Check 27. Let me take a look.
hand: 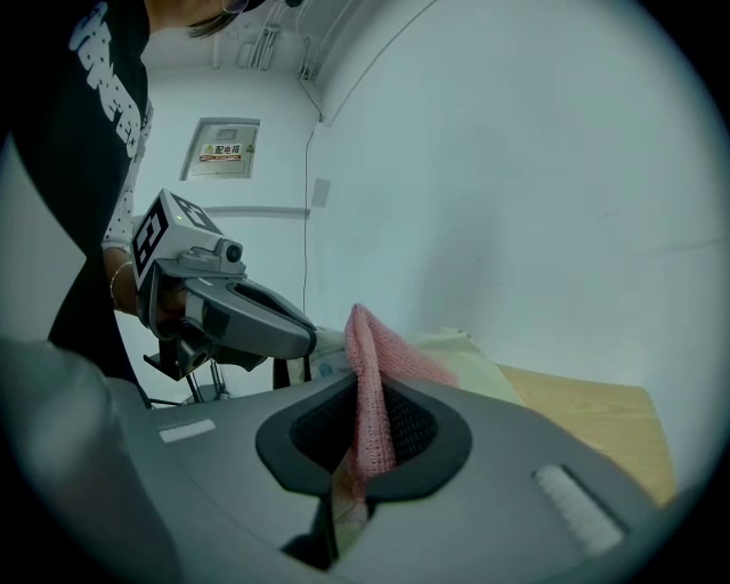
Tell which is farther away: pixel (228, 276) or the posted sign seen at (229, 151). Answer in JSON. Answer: {"value": "posted sign seen at (229, 151)"}
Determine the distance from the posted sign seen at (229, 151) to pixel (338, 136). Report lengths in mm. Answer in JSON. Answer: {"value_mm": 741}
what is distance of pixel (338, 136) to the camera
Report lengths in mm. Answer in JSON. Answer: {"value_mm": 865}
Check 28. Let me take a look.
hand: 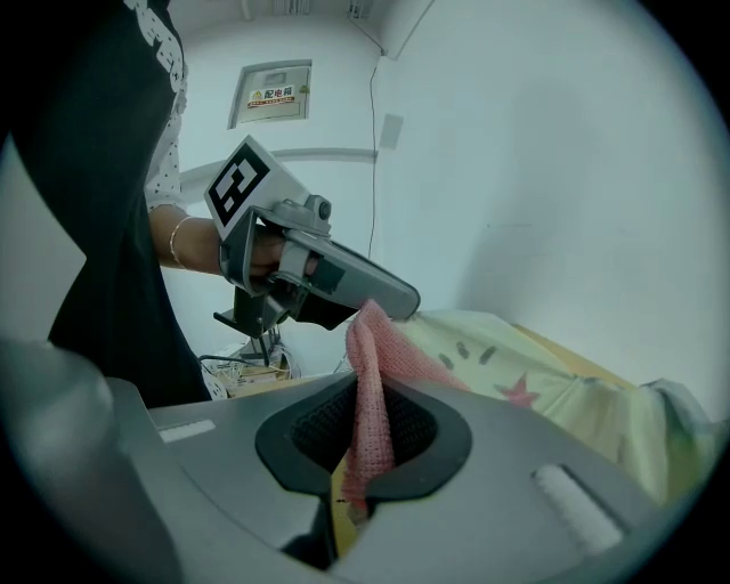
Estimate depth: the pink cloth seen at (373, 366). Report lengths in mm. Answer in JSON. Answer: {"value_mm": 98}
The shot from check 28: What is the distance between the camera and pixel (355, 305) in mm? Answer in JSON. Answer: {"value_mm": 118}
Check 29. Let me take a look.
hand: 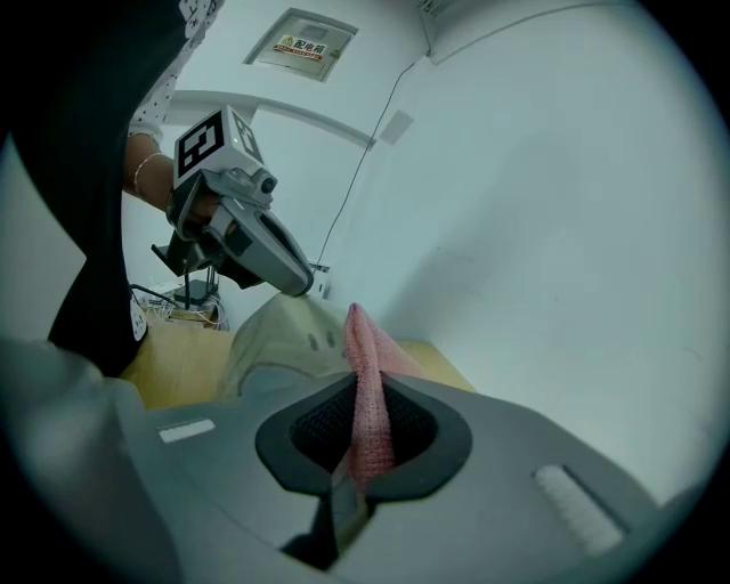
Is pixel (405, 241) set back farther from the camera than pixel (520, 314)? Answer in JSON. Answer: {"value": true}
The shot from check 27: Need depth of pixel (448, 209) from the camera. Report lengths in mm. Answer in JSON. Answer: {"value_mm": 410}
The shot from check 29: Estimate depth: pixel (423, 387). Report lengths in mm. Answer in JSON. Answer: {"value_mm": 82}
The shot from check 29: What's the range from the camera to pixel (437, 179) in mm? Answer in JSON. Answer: {"value_mm": 514}
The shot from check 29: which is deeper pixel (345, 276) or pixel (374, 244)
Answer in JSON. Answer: {"value": "pixel (345, 276)"}
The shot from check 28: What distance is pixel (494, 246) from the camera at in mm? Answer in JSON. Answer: {"value_mm": 406}
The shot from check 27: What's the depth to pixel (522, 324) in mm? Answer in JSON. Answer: {"value_mm": 284}
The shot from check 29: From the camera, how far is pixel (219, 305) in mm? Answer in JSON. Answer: {"value_mm": 826}
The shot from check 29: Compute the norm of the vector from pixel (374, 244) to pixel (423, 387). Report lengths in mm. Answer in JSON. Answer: {"value_mm": 776}
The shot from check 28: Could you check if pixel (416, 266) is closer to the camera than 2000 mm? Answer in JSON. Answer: {"value": true}
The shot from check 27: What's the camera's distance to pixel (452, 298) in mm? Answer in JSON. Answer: {"value_mm": 433}
